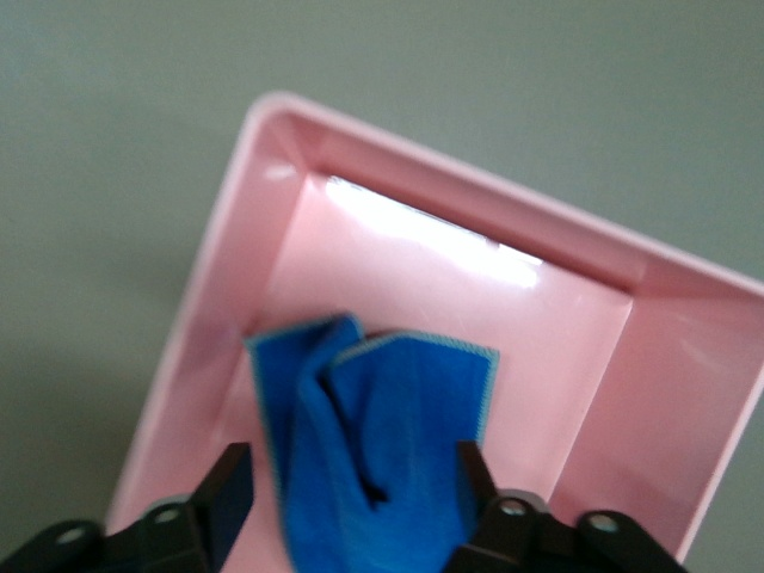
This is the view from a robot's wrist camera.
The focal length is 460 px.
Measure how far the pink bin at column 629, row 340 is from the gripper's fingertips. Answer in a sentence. The distance from the fingertips to the pink bin is 20.4 centimeters.
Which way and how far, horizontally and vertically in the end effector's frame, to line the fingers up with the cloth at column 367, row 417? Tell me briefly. You'd move 0.2 centimeters right and 2.0 centimeters down.
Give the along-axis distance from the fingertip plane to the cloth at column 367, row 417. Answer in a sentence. Depth-wise, along the approach, the cloth lies in front of the fingers by 8.6 centimeters.
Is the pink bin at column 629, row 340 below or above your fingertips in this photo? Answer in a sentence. In the photo, the pink bin at column 629, row 340 is above the fingertips.
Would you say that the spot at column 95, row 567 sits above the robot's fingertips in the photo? No.
